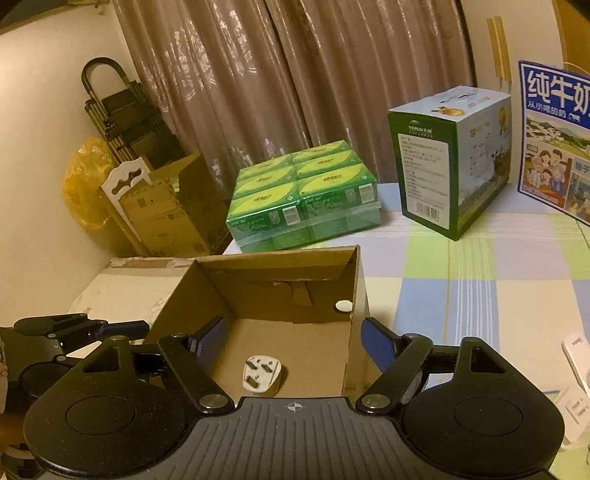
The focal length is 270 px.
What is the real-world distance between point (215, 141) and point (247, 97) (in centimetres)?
38.7

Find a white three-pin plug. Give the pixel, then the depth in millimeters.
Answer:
[261, 375], 308 millimeters

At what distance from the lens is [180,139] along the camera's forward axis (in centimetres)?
166.5

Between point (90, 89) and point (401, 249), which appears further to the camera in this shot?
point (90, 89)

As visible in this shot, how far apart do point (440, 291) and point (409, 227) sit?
151 mm

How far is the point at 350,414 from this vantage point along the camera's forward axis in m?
0.05

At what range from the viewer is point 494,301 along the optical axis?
29.8 cm

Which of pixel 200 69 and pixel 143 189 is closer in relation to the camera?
pixel 143 189

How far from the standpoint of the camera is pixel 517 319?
0.26 m

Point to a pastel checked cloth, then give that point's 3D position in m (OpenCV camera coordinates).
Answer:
[497, 295], at (0.279, 0.056, 0.302)

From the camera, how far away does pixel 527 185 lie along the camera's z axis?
15.72 inches

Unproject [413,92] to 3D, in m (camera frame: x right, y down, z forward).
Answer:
(0.546, -0.746, 1.026)

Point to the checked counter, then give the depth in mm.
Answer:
(479, 295), 314 mm

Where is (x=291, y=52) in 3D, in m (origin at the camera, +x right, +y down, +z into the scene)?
(-0.018, -0.933, 1.020)

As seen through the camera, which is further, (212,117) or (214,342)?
(212,117)

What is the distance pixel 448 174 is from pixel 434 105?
0.11 meters

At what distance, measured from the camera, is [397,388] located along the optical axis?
0.06 m

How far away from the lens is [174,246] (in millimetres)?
1189

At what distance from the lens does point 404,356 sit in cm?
7.7

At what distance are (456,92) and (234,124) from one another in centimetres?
133.4
